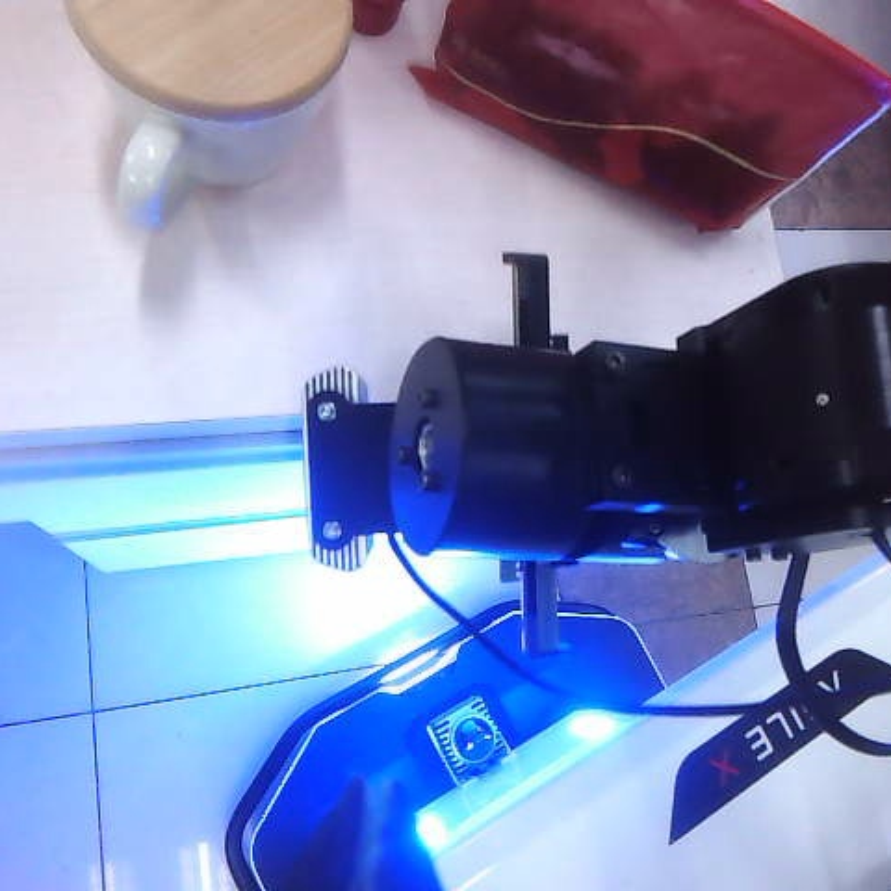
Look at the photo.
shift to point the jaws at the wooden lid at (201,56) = left 0.086 m / up 0.055 m
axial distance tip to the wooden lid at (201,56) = 0.271 m
